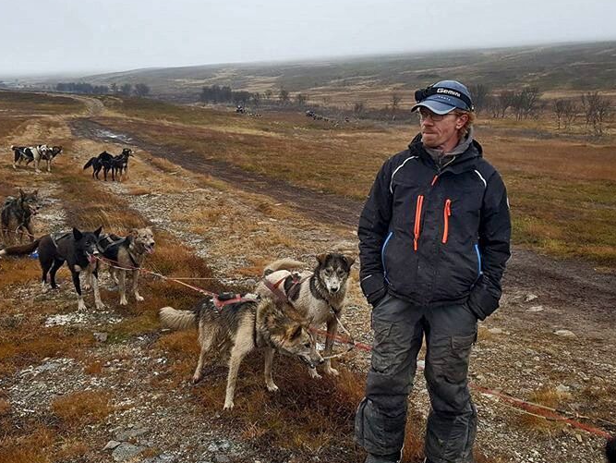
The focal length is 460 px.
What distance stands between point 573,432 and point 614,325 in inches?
195

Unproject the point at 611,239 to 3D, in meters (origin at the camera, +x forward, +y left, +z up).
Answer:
(16.52, -10.75, -0.25)

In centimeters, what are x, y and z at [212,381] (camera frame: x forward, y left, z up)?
(672, 137, -213)

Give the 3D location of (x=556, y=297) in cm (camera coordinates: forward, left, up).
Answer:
(1167, -617, -160)

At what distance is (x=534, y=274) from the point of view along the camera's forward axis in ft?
43.8

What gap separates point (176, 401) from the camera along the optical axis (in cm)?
634

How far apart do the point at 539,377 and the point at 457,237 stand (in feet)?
17.2

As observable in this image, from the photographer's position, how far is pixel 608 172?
34.6 m

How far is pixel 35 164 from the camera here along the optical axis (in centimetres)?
2541

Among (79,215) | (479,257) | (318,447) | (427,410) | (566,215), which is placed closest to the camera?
(479,257)

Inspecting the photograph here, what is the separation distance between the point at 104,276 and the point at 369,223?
9.17m

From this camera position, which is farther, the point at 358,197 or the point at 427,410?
the point at 358,197

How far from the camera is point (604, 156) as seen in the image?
142ft

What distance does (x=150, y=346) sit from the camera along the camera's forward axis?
25.8ft

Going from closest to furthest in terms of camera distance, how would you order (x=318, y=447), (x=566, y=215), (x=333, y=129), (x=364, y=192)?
1. (x=318, y=447)
2. (x=566, y=215)
3. (x=364, y=192)
4. (x=333, y=129)

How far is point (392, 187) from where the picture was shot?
3895mm

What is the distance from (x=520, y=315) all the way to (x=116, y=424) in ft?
27.7

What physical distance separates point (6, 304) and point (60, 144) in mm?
33887

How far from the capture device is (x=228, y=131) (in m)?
58.6

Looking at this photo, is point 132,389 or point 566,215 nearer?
point 132,389

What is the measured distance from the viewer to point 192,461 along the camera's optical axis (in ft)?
17.0

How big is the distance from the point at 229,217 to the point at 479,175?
14759 mm

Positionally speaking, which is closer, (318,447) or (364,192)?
(318,447)
